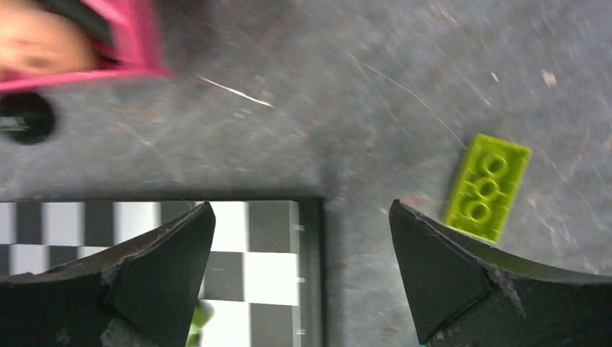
**Which of point column 296, row 322 or point column 315, row 53 is the shorter distance from the camera?**
Point column 296, row 322.

**Depth estimate for point column 564, row 237, please. Round it. Write numbers in words.**
Twenty-one centimetres.

**Range to point column 593, row 22? Round it. Write numbers in words.**
Twenty-one centimetres.

**From point column 568, row 199, how far is point column 296, row 322? Round it. Write numbers in words.**
Twenty centimetres.

**Judge whether point column 588, row 94 lies more than 30 centimetres away from the camera. Write 1 for yes and 0 for no.**
0

**Find the depth of point column 568, row 199. Round it. Write numbers in words.**
Twenty-one centimetres.

